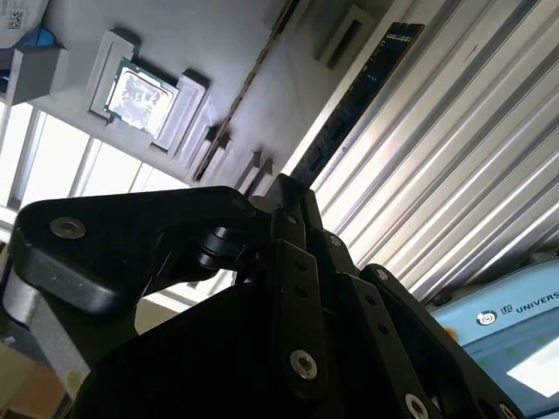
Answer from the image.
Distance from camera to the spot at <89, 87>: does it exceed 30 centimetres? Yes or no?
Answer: no
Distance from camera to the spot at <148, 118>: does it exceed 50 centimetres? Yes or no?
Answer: no
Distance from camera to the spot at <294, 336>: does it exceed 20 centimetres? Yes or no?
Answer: no
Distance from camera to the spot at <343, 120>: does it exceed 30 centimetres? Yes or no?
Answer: no
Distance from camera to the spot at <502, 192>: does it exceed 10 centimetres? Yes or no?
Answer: yes
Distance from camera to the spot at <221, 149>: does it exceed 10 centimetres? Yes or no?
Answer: yes
